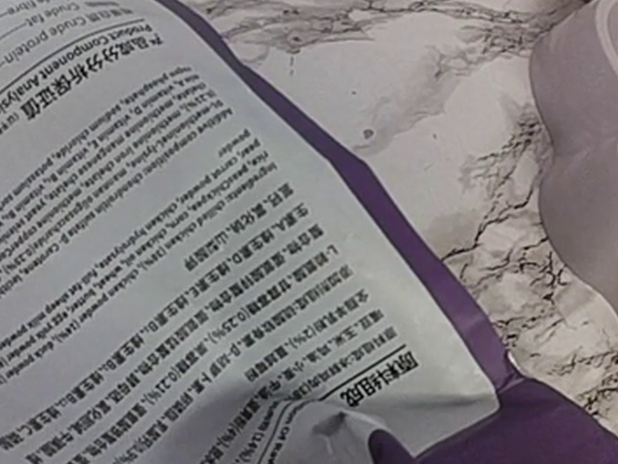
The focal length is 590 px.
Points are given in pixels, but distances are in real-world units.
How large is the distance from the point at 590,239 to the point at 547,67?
112 mm

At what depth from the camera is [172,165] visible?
0.126 m

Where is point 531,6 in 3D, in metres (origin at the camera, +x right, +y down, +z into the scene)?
(0.143, -0.152, 0.352)

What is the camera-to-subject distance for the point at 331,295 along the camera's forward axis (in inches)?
4.84

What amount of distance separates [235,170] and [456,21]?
0.821 feet

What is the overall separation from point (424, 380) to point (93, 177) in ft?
0.276

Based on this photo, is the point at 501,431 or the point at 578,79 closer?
the point at 501,431

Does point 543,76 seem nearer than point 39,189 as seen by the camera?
No

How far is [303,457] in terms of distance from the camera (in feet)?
0.336

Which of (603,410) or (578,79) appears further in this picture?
(578,79)

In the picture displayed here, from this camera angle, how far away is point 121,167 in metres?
0.125

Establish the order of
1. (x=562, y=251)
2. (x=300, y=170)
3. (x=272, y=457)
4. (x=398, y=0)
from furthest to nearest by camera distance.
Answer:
(x=398, y=0), (x=562, y=251), (x=300, y=170), (x=272, y=457)

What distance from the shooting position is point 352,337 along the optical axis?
12.2cm

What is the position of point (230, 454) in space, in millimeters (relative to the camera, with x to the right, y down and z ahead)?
(-15, 41, 104)

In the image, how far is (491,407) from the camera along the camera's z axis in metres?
0.116

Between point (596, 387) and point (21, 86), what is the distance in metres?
0.242

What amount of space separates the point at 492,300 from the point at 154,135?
169mm

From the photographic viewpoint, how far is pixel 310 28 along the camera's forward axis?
0.303 metres

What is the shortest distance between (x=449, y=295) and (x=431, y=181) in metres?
0.146

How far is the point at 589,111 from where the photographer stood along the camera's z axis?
0.882 feet

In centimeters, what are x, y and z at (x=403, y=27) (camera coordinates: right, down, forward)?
(5.1, -11.6, 31.7)

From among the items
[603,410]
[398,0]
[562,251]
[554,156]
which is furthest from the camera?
[398,0]

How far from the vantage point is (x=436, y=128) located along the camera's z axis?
284mm
